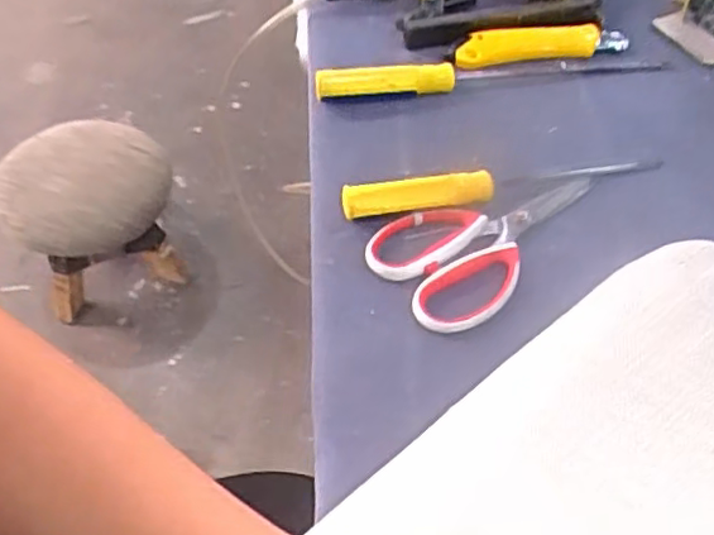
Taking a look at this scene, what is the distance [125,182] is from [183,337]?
0.31 meters

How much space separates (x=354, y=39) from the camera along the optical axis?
2.645 ft

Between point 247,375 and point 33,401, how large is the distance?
1132 mm

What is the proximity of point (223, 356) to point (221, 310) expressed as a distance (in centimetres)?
9.8

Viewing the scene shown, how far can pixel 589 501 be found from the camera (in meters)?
0.39

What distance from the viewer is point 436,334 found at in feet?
1.74

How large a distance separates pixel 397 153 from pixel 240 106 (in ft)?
4.18

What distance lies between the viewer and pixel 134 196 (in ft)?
4.66

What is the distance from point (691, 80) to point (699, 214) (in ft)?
0.51

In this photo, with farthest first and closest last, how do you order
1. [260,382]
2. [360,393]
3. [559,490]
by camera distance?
[260,382] > [360,393] > [559,490]

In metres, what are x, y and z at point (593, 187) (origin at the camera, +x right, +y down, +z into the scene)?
(0.187, -0.063, 0.613)

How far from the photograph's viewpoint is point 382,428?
0.49 metres

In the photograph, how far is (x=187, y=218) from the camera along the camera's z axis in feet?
5.55

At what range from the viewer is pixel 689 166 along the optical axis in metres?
0.62

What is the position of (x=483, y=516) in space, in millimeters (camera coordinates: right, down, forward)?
(64, 125, 396)

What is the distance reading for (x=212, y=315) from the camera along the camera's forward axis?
1509 millimetres

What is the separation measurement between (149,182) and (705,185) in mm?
1053

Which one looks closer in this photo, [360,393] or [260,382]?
[360,393]

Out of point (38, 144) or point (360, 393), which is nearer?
point (360, 393)

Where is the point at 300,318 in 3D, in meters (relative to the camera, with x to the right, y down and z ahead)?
(-0.106, 0.094, 1.468)

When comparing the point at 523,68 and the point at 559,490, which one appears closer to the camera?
the point at 559,490

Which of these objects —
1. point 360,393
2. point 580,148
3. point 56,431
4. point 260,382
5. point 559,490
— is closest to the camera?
point 56,431

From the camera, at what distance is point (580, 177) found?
61.8cm
